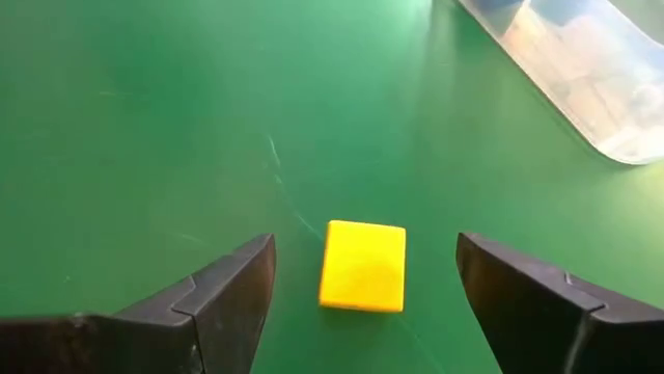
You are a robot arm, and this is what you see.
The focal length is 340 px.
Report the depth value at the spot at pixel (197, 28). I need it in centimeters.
About 19.9 centimeters from the camera.

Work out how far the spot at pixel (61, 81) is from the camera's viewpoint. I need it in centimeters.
Its depth is about 18.1 centimeters.

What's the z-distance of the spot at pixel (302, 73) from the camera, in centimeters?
About 19.2 centimeters.

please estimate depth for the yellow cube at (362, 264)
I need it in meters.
0.127 meters from the camera.

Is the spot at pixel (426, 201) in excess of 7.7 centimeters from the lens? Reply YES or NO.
YES

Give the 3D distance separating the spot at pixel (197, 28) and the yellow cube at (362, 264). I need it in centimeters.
Just about 17.0 centimeters.

